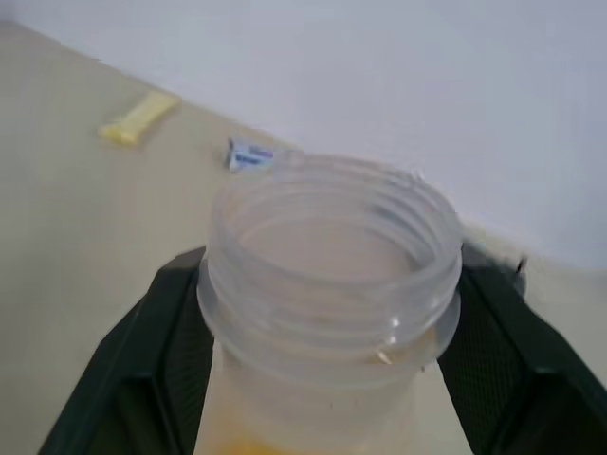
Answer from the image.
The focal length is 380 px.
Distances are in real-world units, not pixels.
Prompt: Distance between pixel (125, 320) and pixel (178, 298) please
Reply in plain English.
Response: 0.009 meters or so.

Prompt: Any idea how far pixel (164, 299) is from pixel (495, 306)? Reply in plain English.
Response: It's about 0.060 meters.

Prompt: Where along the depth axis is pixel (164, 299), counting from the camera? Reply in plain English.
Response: I'd say 0.068 meters.

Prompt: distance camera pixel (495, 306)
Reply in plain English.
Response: 0.067 meters from the camera.

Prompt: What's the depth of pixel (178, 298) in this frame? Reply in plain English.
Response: 0.068 meters, roughly.

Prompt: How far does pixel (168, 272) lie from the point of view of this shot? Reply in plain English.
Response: 0.075 meters or so.

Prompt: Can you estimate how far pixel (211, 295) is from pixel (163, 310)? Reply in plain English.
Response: Roughly 0.010 meters.

